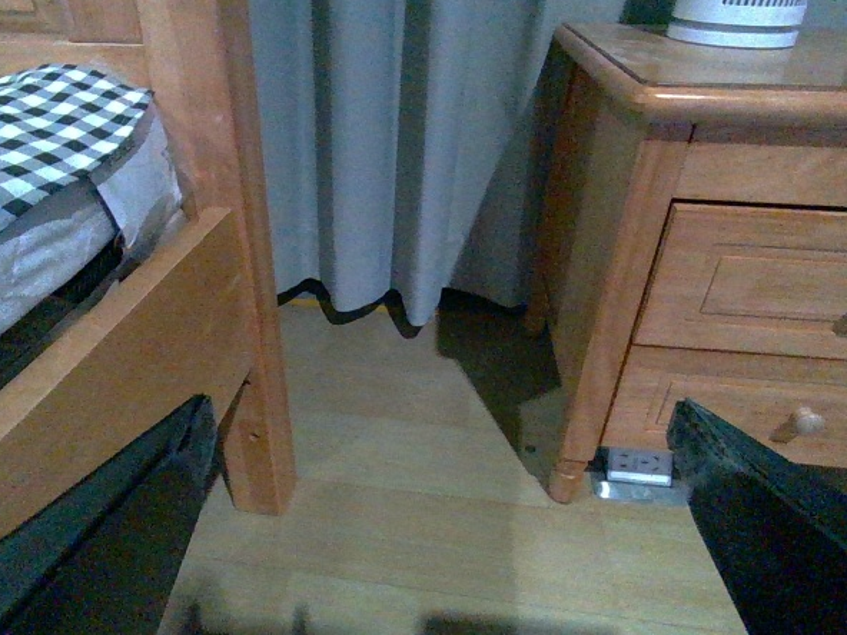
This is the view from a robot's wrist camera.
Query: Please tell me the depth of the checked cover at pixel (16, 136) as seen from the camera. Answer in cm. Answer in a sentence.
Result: It's about 31.8 centimeters away.
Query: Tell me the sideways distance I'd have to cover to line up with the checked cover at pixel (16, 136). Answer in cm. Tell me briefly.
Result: Roughly 21.8 centimeters left.
